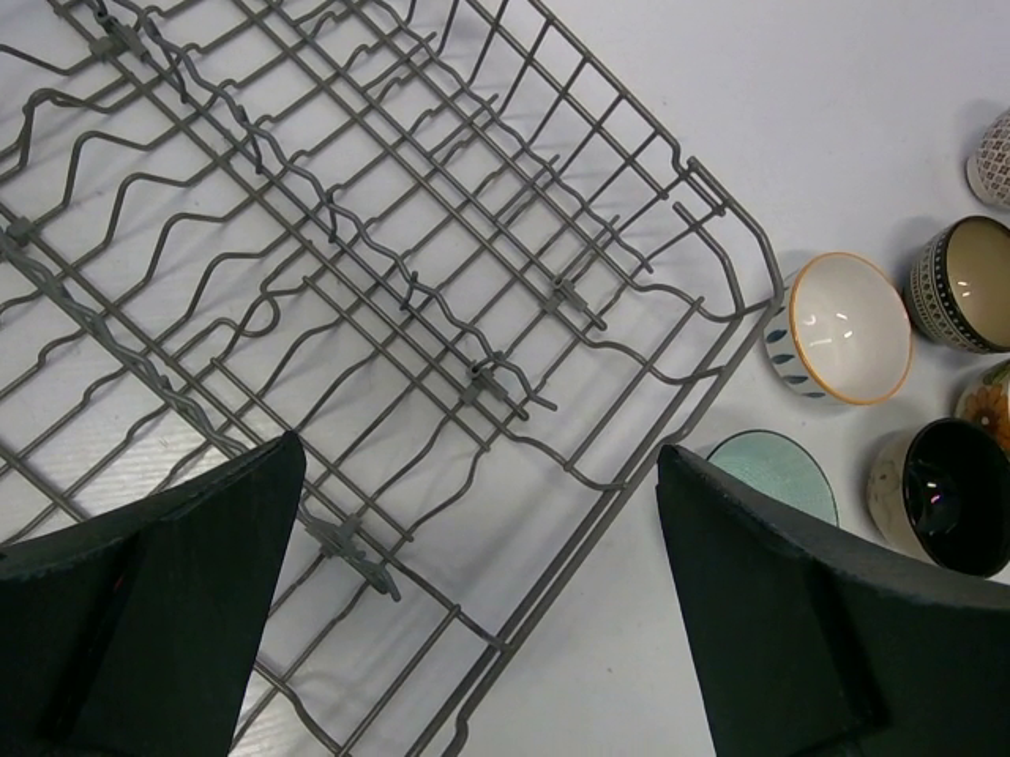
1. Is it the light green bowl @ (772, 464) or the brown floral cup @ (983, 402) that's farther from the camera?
brown floral cup
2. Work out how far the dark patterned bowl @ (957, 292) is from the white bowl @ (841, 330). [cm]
14.4
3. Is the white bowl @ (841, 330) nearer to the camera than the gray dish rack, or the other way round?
gray dish rack
